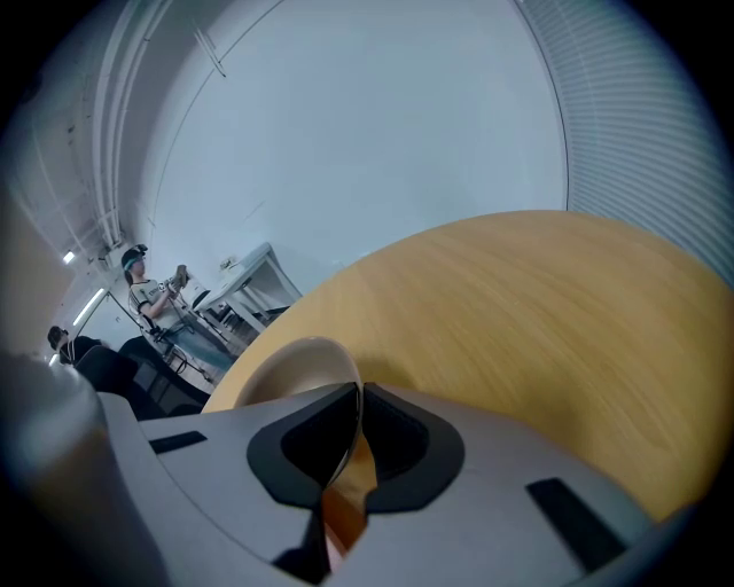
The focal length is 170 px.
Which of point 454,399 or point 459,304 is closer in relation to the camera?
point 454,399

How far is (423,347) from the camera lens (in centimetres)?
17.9

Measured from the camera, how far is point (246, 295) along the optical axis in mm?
1791

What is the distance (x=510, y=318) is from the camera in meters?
0.15

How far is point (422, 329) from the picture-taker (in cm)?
19.7

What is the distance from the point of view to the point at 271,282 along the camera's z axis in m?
1.56

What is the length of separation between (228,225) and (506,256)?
1825 millimetres

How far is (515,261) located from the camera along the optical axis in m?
0.20

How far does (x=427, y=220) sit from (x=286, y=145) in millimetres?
928

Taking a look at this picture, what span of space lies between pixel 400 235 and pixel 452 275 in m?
0.84

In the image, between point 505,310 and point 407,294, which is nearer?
point 505,310

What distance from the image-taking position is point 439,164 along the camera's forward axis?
0.68 meters

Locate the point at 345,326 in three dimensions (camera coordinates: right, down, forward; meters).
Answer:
(-0.028, 0.045, 0.255)

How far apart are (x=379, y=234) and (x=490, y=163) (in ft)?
2.36

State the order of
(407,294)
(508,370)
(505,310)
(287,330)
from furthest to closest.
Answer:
(287,330)
(407,294)
(505,310)
(508,370)

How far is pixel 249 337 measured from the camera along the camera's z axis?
1900mm

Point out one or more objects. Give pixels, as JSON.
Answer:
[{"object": "person", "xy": [143, 287]}, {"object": "bowl", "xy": [293, 367]}]

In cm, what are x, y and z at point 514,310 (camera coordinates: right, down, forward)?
(16.6, 1.5, 15.5)
